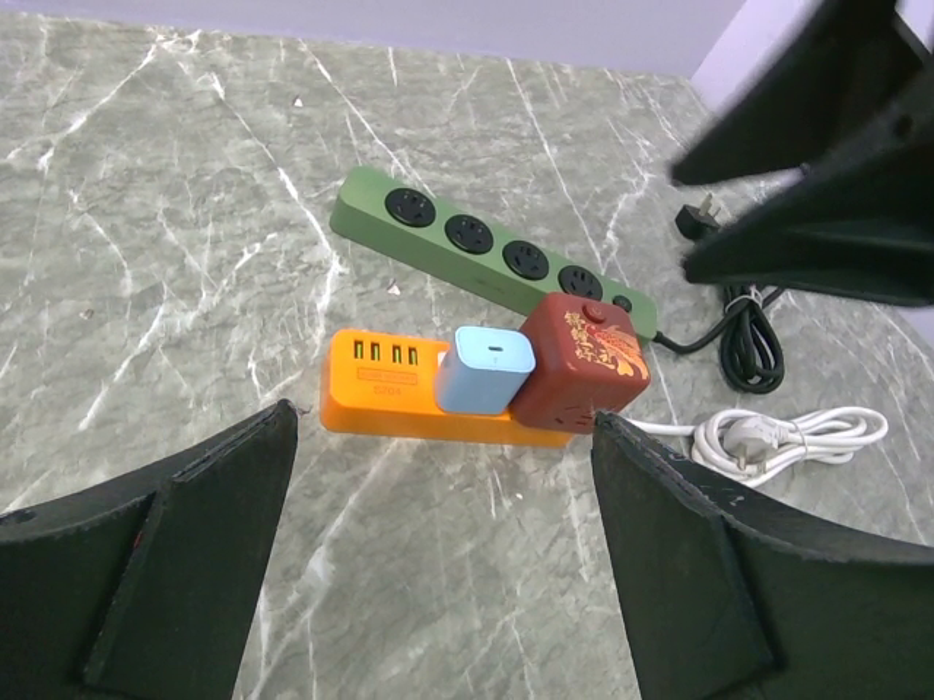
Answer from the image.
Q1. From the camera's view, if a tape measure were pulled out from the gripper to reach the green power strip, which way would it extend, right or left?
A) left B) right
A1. A

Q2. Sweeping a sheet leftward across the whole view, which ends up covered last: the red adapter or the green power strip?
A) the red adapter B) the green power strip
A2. B

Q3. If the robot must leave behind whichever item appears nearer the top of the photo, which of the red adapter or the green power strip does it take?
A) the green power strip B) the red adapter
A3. B

